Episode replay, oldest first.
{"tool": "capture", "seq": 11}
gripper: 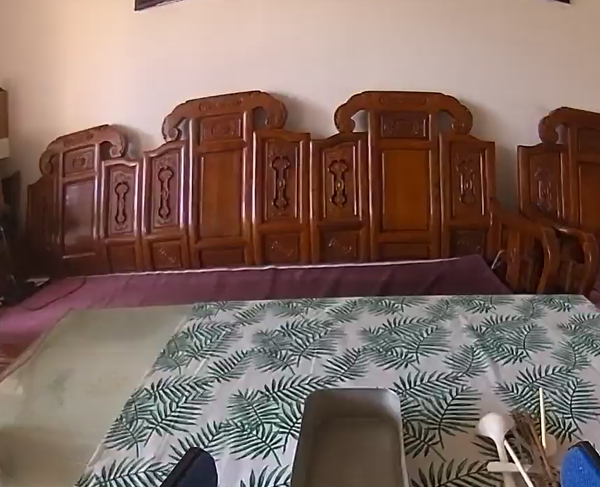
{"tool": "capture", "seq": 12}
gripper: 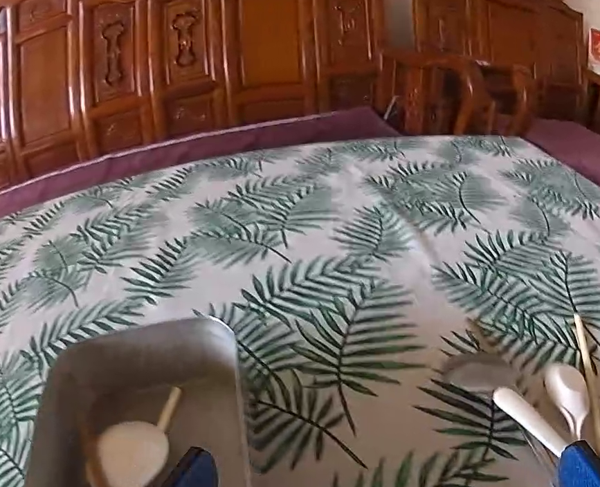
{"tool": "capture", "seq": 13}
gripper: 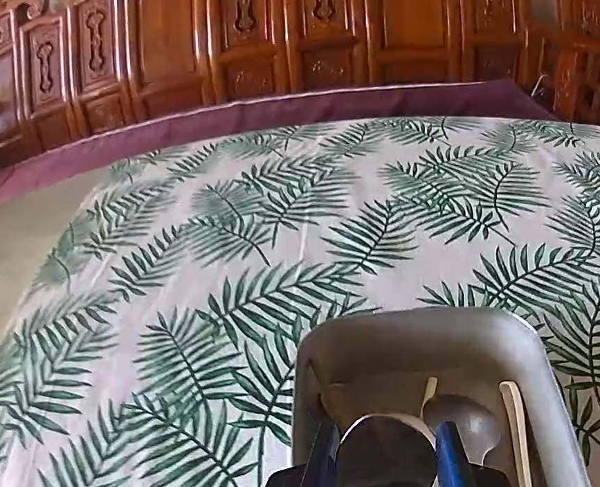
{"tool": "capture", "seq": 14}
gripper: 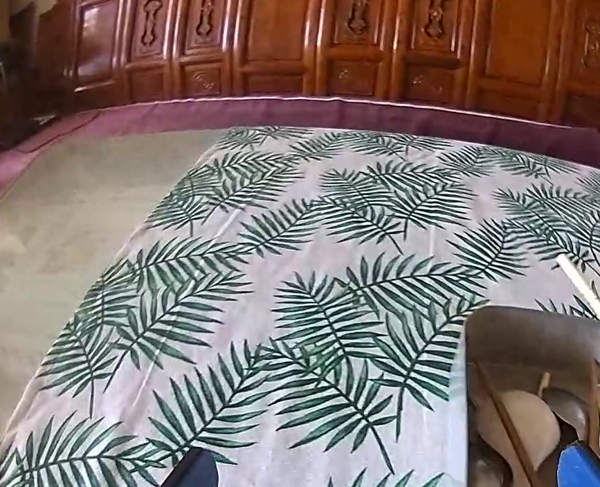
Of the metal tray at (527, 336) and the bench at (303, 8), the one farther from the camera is the bench.
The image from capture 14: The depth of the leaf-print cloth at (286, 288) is 0.34 metres.
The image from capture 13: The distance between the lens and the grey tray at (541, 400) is 0.17 metres.
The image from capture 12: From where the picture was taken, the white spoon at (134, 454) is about 0.20 metres away.
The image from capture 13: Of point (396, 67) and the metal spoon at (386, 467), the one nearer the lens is the metal spoon at (386, 467).
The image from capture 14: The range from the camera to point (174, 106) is 1.24 metres.
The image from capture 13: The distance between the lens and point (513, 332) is 0.19 metres.
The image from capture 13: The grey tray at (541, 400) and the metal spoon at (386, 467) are 0.08 metres apart.
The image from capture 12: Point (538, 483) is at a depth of 0.18 metres.
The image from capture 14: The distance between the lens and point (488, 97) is 1.10 metres.
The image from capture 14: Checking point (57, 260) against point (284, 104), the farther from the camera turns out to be point (284, 104).
